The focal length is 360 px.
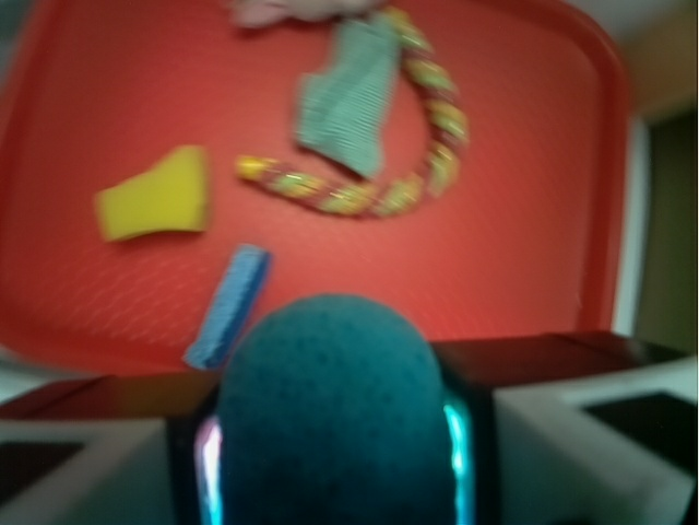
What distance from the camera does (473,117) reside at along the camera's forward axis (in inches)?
9.32

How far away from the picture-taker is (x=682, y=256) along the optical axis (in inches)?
9.21

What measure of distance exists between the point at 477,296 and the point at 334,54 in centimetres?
18.1

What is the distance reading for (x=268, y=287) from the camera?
0.710 ft

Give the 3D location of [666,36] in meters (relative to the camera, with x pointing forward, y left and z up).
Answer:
(0.218, -0.240, 0.166)

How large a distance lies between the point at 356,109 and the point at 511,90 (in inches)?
4.77

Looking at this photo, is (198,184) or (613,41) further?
(613,41)

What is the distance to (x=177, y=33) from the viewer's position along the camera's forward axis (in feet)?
0.70

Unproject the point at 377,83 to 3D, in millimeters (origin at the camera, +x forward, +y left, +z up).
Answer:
(206, -26, 107)

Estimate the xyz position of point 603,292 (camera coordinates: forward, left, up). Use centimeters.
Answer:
(23.8, -18.8, -1.7)

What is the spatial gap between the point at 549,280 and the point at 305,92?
20.2 centimetres

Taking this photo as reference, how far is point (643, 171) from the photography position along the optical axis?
0.26 meters

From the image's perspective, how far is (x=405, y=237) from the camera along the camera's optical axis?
0.23 metres

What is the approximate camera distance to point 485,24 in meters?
0.24

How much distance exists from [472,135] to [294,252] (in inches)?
5.58

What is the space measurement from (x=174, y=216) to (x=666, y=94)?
1.102ft

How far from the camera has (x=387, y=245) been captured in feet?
0.74

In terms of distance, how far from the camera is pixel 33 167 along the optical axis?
7.93 inches

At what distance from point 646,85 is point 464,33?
14.5cm

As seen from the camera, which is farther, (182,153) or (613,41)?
(613,41)
